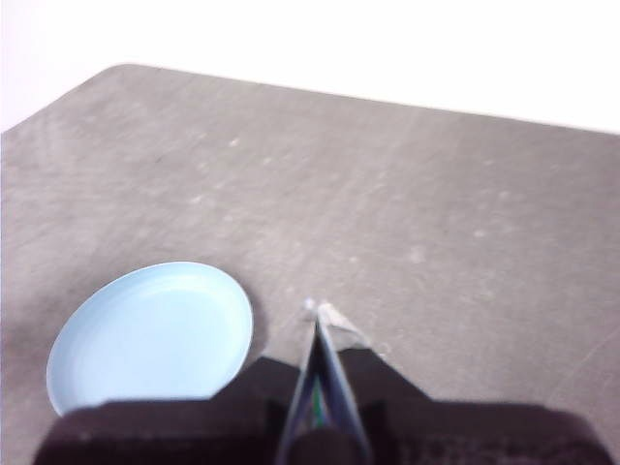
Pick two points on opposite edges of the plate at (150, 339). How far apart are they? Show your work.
Actual size: about 20.4 cm
Edges: (54, 345), (252, 323)
Size in the image = sqrt((252 - 54)^2 + (345 - 323)^2) = 199 px
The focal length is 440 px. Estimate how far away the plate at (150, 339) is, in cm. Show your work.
Depth = focal length * actual size / size in the image = 440 * 20.4 / 199 = 45.1 cm
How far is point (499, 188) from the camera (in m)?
0.590
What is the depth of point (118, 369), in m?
0.440
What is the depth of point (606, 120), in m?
0.655
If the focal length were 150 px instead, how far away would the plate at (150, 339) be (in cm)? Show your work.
Depth = focal length * actual size / size in the image = 150 * 20.4 / 199 = 15.4 cm
